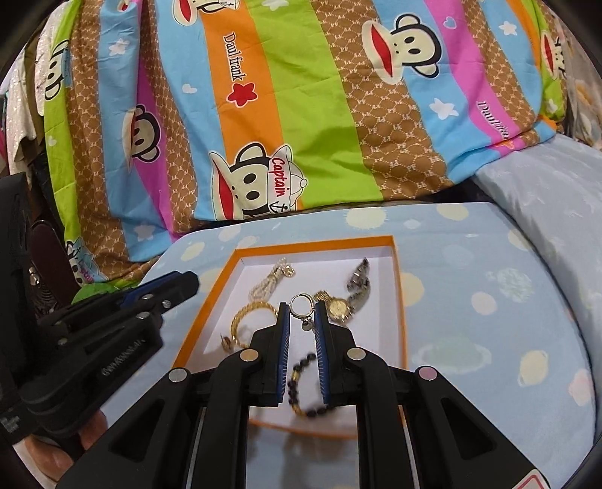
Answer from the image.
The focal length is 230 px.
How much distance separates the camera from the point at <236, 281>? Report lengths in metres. 0.303 metres
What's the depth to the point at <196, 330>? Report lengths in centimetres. 22.6 centimetres
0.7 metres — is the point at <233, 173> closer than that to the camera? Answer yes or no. yes
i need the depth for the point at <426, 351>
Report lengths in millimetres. 168 millimetres
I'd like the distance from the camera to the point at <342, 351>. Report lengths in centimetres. 8.0 centimetres
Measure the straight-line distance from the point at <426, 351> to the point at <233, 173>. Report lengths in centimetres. 45.3 centimetres
